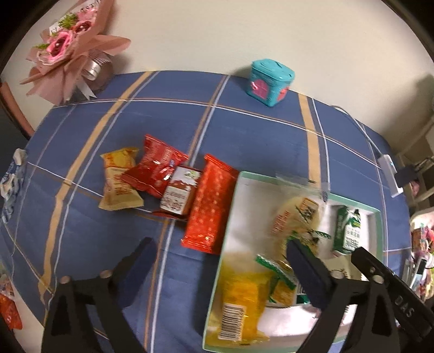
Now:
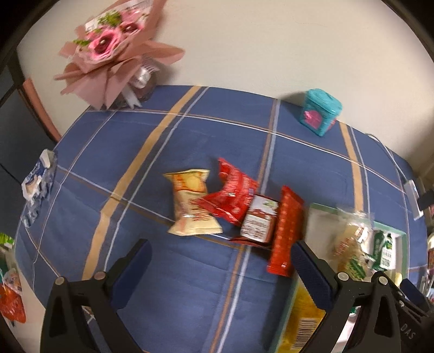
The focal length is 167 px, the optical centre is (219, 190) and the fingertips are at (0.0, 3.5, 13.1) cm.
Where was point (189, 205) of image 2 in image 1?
[113, 180]
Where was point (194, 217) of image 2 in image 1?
[117, 191]
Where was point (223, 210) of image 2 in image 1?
[145, 183]
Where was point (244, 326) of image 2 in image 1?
[172, 307]
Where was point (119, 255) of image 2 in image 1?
[68, 234]
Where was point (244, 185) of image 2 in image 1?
[165, 157]
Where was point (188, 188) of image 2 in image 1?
[115, 165]
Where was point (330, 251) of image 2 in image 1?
[268, 227]
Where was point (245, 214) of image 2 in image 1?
[166, 187]
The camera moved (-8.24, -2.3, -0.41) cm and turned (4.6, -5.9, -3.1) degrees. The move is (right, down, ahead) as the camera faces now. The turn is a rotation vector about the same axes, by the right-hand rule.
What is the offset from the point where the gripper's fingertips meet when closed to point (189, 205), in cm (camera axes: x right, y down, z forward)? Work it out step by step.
Same point in image 1: (113, 180)
Lens distortion: too large to triangulate
Estimated depth ≈ 20.7 cm
Right of the camera = (x - centre x) * depth / focal length = (189 - 219) * 20.7 / 167 = -3.7 cm
Down from the camera = (y - centre y) * depth / focal length = (205 - 190) * 20.7 / 167 = 1.9 cm
From the fingertips = (right, down, depth) - fingertips = (-3.7, 1.9, 20.7) - (0.0, 3.5, 13.1) = (-3.7, -1.6, 7.6) cm
Would closing now pinch that exact spot? no
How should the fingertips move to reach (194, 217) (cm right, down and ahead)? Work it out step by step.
Same point in image 1: (117, 191)
Lens distortion: too large to triangulate
Estimated depth ≈ 20.3 cm
Right of the camera = (x - centre x) * depth / focal length = (194 - 219) * 20.3 / 167 = -3.0 cm
Down from the camera = (y - centre y) * depth / focal length = (217 - 190) * 20.3 / 167 = 3.3 cm
From the fingertips = (right, down, depth) - fingertips = (-3.0, 3.3, 20.3) - (0.0, 3.5, 13.1) = (-3.0, -0.2, 7.2) cm
Would closing now pinch that exact spot? no
